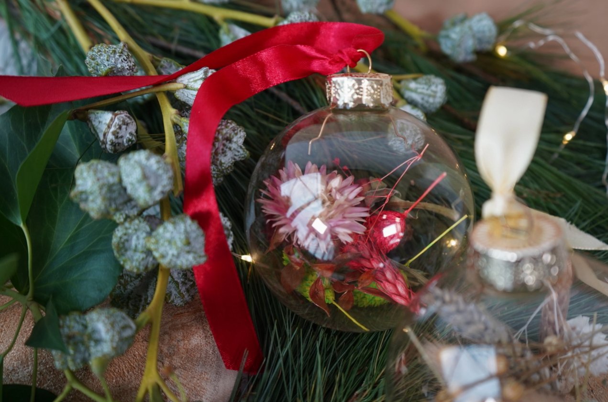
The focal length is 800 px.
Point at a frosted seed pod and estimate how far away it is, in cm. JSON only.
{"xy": [101, 190], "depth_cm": 25.4}
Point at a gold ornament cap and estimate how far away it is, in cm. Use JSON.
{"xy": [517, 253], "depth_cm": 22.9}
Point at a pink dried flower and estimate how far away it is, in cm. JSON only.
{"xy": [315, 207], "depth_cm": 27.6}
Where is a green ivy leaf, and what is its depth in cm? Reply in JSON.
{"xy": [67, 234], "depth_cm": 28.0}
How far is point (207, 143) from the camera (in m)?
0.283
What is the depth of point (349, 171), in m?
0.282
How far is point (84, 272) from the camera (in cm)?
27.6
